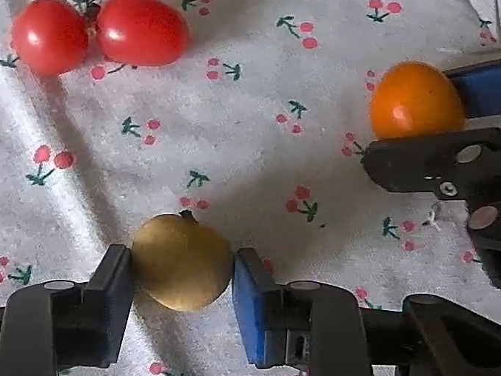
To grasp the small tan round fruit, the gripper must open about 2.8 centimeters.
